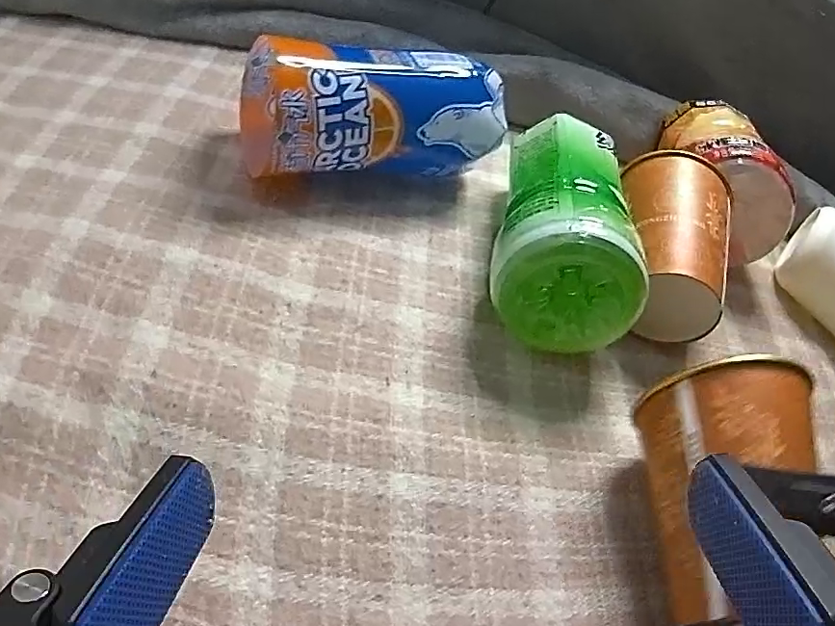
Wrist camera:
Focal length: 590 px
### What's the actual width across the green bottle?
2.3 inches

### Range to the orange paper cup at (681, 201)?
11.0 inches

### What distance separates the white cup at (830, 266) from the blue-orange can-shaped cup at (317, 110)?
13.0 inches

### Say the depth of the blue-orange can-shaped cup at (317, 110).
9.2 inches

